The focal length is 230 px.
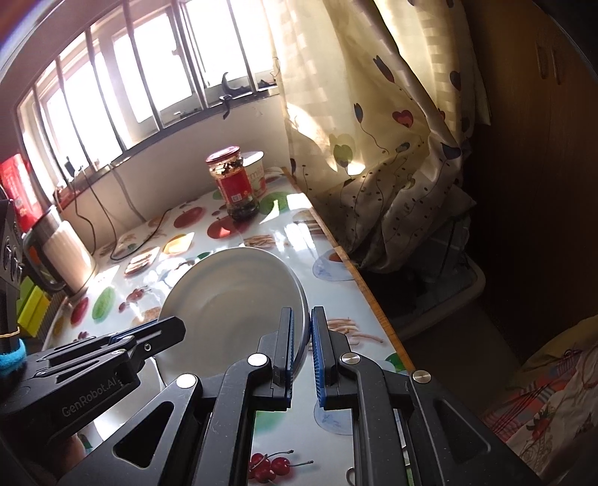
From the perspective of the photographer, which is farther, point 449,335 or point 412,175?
point 449,335

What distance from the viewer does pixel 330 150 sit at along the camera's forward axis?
0.451m

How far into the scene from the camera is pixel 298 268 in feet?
0.995

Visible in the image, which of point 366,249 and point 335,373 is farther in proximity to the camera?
point 366,249

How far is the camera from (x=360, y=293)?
25.3 centimetres

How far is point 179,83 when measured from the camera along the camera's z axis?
48.2 cm

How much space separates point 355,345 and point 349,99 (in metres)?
0.421

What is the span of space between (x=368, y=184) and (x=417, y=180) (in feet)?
0.352

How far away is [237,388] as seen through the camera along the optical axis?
0.062 m

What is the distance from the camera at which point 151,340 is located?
0.112 m

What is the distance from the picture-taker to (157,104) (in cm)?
44.5

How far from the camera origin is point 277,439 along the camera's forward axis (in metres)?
0.155

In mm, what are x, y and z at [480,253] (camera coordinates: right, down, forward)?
(671, -2, 657)

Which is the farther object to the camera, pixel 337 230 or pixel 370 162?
pixel 337 230

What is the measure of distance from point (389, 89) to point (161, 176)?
638 millimetres

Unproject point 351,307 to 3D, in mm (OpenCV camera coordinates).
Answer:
(57, 58, 242)

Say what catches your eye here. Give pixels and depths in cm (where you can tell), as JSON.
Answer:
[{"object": "kettle", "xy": [64, 258]}, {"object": "bowl", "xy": [232, 295], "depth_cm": 15.8}]

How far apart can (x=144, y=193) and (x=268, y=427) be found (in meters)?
0.689
